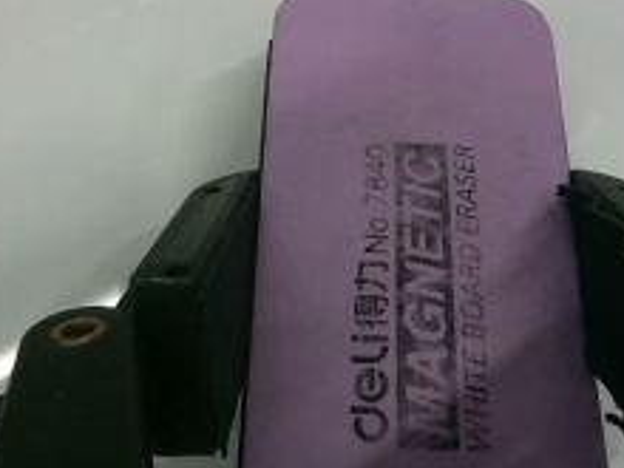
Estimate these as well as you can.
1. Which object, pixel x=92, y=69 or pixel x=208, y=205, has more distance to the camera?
Pixel x=92, y=69
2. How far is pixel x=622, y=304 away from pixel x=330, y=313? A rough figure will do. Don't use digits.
Thirty-seven millimetres
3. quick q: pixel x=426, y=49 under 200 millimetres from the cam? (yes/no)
Yes
